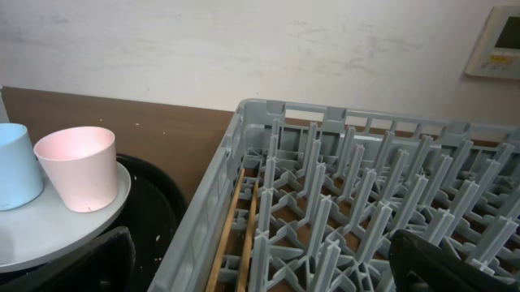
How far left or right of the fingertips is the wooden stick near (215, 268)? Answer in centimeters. 4.0 centimetres to the left, more or less.
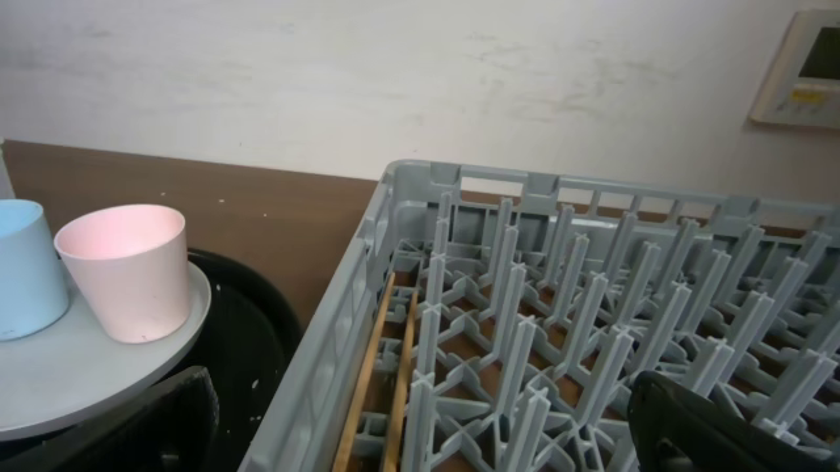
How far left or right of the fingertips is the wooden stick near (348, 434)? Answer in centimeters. 4.0 centimetres to the left, more or less.
